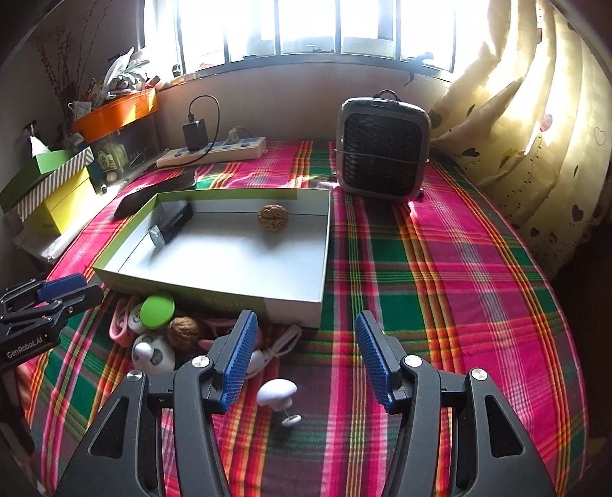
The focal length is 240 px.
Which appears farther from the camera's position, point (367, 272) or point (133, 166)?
point (133, 166)

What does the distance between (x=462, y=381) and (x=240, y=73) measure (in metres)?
0.650

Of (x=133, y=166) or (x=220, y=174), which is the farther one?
(x=133, y=166)

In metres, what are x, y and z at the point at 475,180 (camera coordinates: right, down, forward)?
(0.399, -0.177, 0.422)

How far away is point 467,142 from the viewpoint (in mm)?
376

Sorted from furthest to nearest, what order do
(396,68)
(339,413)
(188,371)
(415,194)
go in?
(396,68) → (415,194) → (339,413) → (188,371)

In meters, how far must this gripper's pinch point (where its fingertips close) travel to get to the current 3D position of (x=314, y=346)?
0.044

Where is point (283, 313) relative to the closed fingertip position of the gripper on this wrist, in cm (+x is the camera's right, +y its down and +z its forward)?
(-1.5, 0.2, 2.9)

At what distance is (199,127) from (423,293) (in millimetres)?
499

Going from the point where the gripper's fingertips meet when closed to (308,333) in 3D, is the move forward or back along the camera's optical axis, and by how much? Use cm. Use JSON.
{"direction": "forward", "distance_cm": 4.1}

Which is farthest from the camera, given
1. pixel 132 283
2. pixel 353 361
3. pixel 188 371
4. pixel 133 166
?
pixel 133 166

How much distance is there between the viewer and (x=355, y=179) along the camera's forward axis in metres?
0.283

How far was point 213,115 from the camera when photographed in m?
0.511

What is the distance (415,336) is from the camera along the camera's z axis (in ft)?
0.531

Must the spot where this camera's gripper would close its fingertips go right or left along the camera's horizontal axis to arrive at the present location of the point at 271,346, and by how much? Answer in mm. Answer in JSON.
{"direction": "left", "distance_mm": 24}

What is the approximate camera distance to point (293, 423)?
12.2 cm

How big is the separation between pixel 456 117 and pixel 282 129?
16.23 inches

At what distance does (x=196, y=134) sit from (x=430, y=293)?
501 millimetres

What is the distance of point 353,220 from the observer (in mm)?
268

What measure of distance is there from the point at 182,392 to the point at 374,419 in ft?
0.397

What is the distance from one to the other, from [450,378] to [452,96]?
1.736 ft

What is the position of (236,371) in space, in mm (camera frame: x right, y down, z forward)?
(-26, 44, 80)

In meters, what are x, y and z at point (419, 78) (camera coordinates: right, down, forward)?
(0.257, -0.398, 0.366)

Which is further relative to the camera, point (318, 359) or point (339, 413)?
point (318, 359)

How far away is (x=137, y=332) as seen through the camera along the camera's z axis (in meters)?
0.148

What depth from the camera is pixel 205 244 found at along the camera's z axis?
0.242 metres

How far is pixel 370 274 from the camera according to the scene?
0.688ft
